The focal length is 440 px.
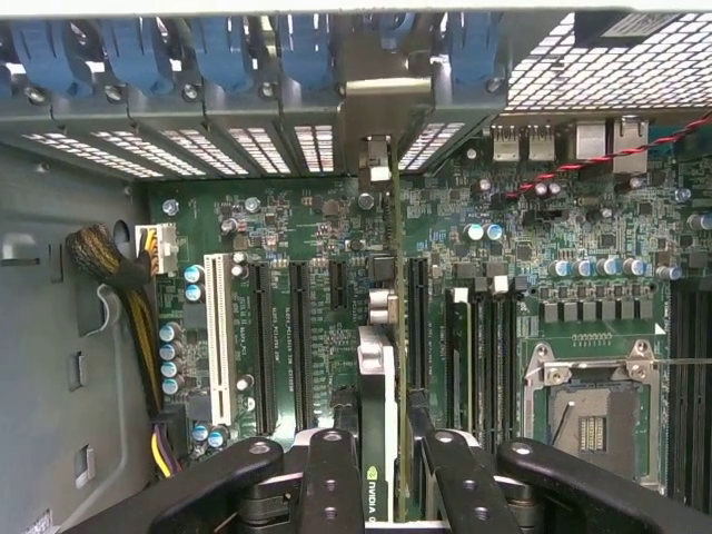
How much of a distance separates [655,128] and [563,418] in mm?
148

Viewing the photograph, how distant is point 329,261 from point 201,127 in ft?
0.349

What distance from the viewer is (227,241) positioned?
0.225m

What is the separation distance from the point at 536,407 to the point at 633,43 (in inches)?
7.34

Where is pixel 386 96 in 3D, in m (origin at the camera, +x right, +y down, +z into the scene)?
(0.008, -0.047, 0.116)

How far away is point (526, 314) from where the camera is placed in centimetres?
23.2

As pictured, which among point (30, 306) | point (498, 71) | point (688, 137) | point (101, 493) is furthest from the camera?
point (688, 137)

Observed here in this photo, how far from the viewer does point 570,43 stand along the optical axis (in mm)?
127

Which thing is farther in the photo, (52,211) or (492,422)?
(492,422)

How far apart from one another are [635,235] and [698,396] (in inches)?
3.78

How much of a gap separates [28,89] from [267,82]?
0.201 ft

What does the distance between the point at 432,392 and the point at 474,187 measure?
0.109 meters

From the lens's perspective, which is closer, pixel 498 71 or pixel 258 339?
pixel 498 71

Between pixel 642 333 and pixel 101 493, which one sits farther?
pixel 642 333

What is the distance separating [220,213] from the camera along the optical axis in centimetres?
22.5

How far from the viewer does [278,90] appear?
116mm

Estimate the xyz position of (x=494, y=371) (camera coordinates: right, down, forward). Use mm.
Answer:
(74, 52, 232)

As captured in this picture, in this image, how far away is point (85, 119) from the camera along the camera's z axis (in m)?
0.117

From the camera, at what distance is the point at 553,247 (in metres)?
0.231

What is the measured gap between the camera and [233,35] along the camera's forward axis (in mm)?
102

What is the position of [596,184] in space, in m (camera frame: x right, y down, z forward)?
(0.128, -0.047, 0.230)

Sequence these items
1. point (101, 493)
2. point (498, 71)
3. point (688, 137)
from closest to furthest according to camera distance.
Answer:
point (498, 71), point (101, 493), point (688, 137)

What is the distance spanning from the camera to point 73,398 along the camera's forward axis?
16.7 centimetres
